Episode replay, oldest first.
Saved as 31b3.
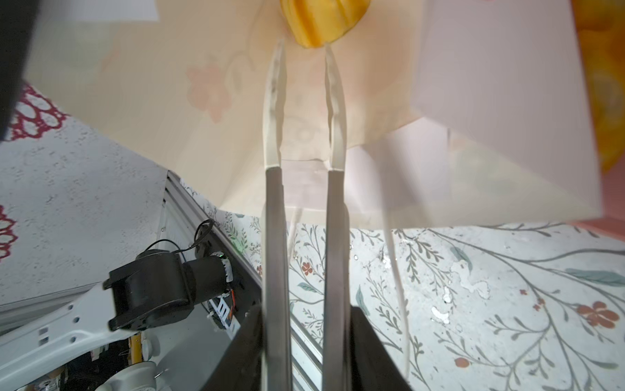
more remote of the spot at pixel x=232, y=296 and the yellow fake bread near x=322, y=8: The spot at pixel x=232, y=296
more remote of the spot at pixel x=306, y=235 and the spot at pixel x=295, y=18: The spot at pixel x=306, y=235
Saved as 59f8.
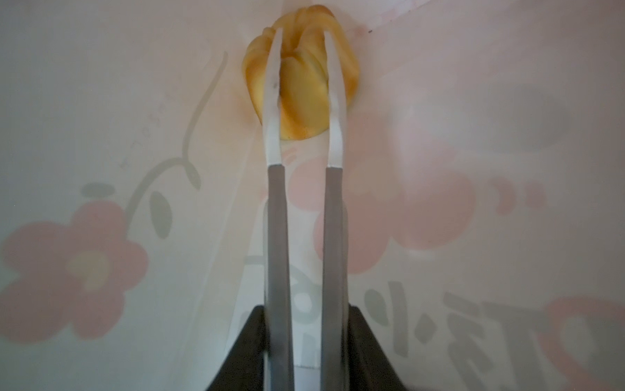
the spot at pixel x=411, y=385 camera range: 161 mm
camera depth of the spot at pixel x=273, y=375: 76 mm
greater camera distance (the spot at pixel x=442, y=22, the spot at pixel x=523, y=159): The spot at pixel x=442, y=22
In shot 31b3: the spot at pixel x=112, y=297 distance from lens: 274 mm
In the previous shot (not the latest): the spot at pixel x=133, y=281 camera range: 284 mm
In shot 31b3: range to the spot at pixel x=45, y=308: 492 mm
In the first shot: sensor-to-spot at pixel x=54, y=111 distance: 390 mm
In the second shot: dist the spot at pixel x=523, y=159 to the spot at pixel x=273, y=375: 165 mm
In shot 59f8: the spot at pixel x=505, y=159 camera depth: 141 mm
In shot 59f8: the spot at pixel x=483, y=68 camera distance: 149 mm
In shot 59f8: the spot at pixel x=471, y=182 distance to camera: 149 mm
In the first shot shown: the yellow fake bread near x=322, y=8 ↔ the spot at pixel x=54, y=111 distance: 505 mm
